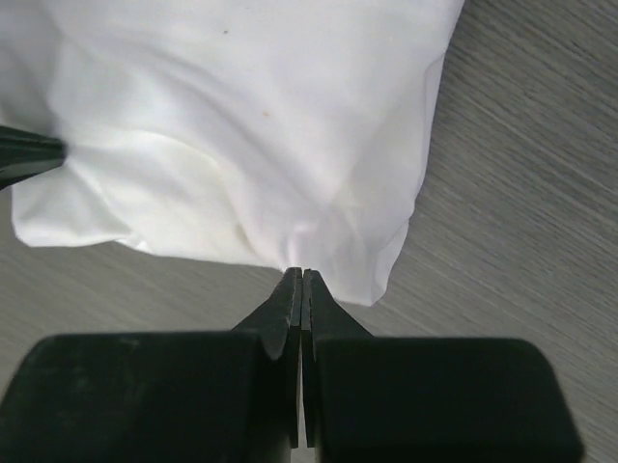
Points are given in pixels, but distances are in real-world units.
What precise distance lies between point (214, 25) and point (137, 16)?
3.5cm

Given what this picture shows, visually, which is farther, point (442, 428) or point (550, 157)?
point (550, 157)

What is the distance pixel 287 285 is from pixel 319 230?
0.219ft

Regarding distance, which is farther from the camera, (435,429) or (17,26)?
(17,26)

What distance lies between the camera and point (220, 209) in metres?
0.183

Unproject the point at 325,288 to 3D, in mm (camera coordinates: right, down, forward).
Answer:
(5, 18, 117)

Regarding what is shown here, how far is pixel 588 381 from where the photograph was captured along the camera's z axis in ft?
0.653

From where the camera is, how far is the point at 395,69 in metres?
0.155

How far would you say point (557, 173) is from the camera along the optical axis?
0.542 feet

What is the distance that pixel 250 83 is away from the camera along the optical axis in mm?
164

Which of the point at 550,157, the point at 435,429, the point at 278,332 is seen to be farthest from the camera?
the point at 550,157

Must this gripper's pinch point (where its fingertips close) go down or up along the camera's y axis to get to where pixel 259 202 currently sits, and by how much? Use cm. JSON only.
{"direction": "up", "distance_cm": 3.2}

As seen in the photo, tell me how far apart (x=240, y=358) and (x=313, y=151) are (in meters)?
0.145

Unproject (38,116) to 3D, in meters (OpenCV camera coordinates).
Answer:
(-0.137, -0.058, 0.188)

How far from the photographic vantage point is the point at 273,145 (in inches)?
6.77

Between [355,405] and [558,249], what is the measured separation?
0.607ft

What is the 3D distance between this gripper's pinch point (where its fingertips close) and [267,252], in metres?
0.041

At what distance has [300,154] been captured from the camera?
172mm

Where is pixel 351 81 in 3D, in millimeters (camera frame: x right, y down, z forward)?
(17, -63, 159)

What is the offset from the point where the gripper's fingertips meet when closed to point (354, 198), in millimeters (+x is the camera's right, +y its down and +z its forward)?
(24, -33, 28)

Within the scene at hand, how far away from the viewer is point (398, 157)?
0.555ft

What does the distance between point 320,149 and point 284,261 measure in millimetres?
56

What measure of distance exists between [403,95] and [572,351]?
0.158 m

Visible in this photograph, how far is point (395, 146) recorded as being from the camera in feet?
0.549

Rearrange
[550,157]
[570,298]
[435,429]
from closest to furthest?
1. [435,429]
2. [550,157]
3. [570,298]

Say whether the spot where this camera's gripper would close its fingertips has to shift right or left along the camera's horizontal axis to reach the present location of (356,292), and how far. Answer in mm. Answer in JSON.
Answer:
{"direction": "right", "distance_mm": 26}

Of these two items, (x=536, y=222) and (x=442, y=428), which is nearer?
(x=442, y=428)
